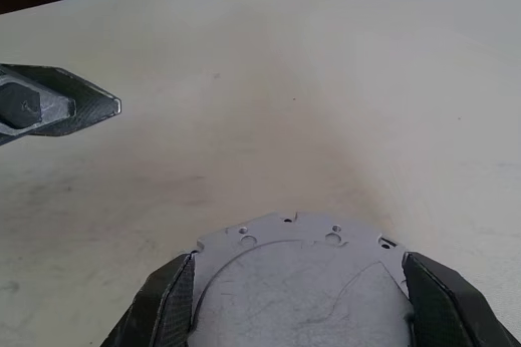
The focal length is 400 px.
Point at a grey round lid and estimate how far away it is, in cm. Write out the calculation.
Position in the image: (299, 343)
Endpoints: (192, 330), (409, 330)
Apparent size = 409 − 192 = 217 px
Actual size ≈ 5.0 cm
Distance from the camera = focal length × actual size ÷ apparent size = 400 × 5.0 ÷ 217 = 9.2 cm
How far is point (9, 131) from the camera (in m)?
0.111
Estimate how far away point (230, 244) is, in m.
0.112
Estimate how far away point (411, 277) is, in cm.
9.6
